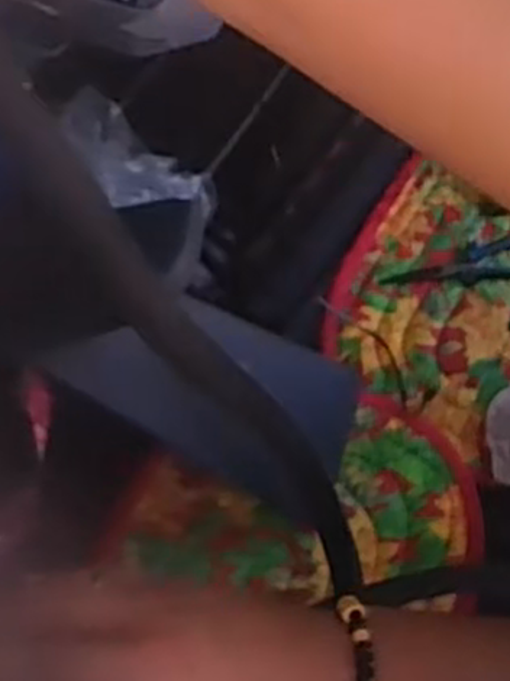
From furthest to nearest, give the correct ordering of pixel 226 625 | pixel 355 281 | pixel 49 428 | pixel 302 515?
1. pixel 355 281
2. pixel 302 515
3. pixel 49 428
4. pixel 226 625

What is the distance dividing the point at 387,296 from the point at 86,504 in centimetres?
40.1

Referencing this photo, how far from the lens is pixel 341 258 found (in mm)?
1184

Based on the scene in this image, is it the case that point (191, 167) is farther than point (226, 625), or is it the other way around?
point (191, 167)

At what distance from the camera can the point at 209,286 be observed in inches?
40.42

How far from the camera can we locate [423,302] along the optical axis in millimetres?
1147

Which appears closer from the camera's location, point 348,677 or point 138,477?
point 348,677

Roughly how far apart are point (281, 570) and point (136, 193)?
1.255 feet

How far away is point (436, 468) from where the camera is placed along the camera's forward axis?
1.052 metres

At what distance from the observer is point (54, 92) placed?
1083 mm

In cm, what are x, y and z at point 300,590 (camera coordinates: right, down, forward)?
(4.5, 23.8, 101.9)

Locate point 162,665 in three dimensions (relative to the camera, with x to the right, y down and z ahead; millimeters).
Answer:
(-33, 120, 403)

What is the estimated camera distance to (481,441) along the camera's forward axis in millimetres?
1057

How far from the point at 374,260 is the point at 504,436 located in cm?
26.3

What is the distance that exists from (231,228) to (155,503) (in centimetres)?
28.8

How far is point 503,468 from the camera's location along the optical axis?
1.035 m

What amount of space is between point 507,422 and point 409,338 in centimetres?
14.1

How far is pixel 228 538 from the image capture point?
1.056 metres

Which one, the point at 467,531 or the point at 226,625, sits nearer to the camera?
the point at 226,625

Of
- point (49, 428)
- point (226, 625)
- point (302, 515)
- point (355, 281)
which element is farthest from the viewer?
point (355, 281)

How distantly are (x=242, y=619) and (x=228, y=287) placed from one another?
0.642 m

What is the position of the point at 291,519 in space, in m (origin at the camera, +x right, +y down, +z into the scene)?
(0.037, 0.170, 1.016)

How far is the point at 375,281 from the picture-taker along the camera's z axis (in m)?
1.180
